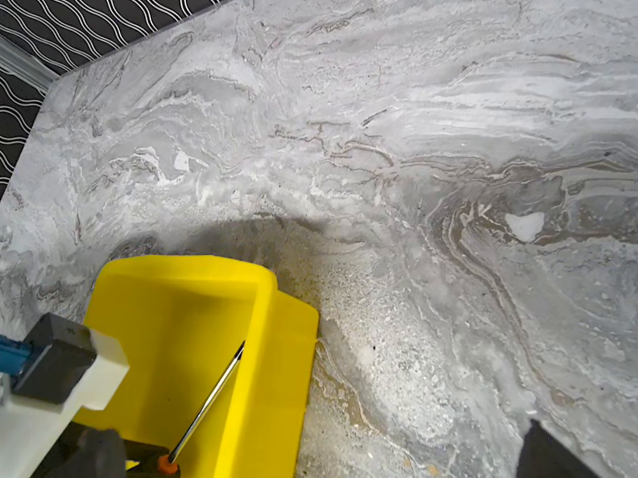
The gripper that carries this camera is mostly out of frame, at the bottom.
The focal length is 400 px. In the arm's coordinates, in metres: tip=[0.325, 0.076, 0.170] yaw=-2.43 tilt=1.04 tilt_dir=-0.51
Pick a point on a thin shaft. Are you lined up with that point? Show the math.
Thin shaft: at (217, 389)
Where the gripper would land if lowered straight down: (464, 447)
Offset right in the picture ≈ -0.176 m
Offset up in the picture ≈ 0.037 m
Picture right, in the arm's axes = (cos(yaw), sin(yaw)) = (cos(-2.43), sin(-2.43)) = (-0.757, -0.653)
Picture up, in the arm's axes = (-sin(yaw), cos(yaw)) = (0.653, -0.757)
Move = offset right × picture right + offset up × picture up = -0.176 × (-0.757, -0.653) + 0.037 × (0.653, -0.757) = (0.157, 0.087) m
New position = tip + move = (0.325, 0.076) + (0.157, 0.087) = (0.482, 0.163) m
Length of the move = √(0.157² + 0.087²) = 0.179 m
Lined up (within 0.02 m)? 0.179 ≥ 0.02, so no
